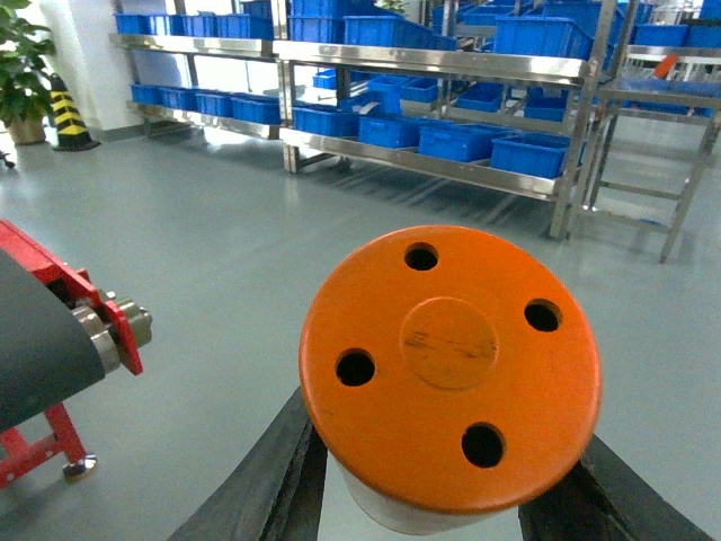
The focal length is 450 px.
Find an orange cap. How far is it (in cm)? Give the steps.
Pixel: (452, 365)
Endpoints: (301, 369), (599, 369)
Size in pixels = 599 − 301 = 298 px
Actual size ≈ 4.3 cm
Distance = focal length × actual size / size in pixels = 450 × 4.3 / 298 = 6.5 cm
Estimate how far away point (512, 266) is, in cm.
6.9
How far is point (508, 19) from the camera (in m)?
2.037
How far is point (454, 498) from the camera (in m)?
0.060
